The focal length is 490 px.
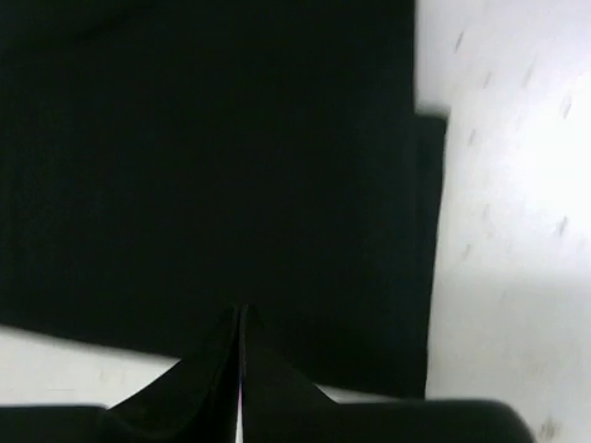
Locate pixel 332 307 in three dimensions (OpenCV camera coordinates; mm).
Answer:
(17, 40, 230)

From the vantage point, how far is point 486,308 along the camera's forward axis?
0.667 ft

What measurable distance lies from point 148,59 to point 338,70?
12.1 cm

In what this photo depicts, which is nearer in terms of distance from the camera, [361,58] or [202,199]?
[361,58]

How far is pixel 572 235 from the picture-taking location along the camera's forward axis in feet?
0.630

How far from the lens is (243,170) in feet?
0.837

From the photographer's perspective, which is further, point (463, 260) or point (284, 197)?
point (284, 197)

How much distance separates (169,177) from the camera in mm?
277

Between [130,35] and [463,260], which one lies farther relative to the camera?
[130,35]

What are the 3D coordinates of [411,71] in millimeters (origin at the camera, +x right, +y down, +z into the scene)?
(49, -64, 220)

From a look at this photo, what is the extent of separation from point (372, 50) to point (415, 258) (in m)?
0.094

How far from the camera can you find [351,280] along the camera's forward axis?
227mm

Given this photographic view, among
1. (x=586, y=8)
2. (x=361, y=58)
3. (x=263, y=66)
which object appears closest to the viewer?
(x=586, y=8)

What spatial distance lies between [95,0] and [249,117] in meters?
0.145

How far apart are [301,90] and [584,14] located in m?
0.115

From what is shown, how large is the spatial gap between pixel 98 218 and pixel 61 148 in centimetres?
5.9

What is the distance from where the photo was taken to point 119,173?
11.57 inches

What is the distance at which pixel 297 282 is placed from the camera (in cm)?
23.9

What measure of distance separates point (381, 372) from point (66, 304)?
0.211 m

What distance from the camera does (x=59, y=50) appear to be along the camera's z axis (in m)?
0.323

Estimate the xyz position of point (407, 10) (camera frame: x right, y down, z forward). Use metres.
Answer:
(0.048, -0.090, 0.221)

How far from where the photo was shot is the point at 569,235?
0.631ft

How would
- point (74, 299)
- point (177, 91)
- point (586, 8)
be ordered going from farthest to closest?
point (74, 299) > point (177, 91) > point (586, 8)
